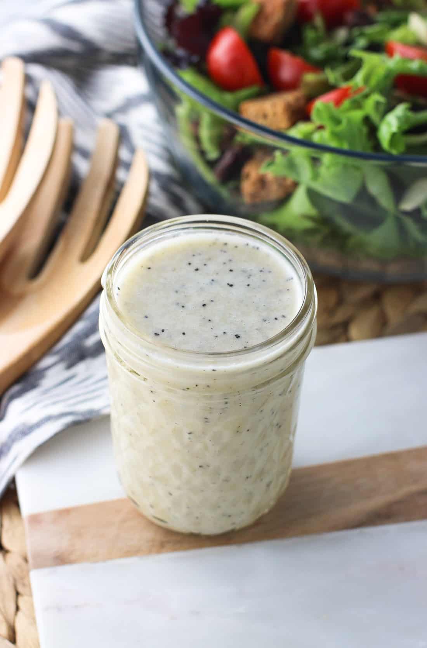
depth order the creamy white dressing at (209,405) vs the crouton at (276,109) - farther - the crouton
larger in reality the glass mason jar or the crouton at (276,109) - the glass mason jar
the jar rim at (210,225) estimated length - 7.2 centimeters
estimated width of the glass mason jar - 6.3 centimeters
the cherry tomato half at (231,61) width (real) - 2.3 centimeters
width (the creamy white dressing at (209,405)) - 6.6 centimeters
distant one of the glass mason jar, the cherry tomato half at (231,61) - the cherry tomato half
